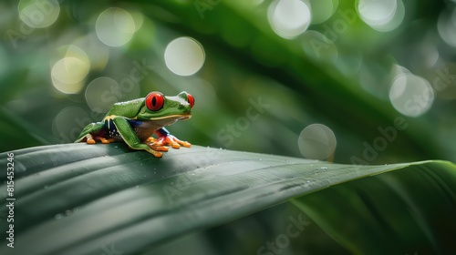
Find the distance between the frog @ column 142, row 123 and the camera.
10.7in

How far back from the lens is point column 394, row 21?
15.5in

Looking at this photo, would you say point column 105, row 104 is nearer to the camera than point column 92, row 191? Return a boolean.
false

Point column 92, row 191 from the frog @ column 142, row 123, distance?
3.9in

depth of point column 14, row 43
14.7in

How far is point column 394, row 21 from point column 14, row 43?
9.2in

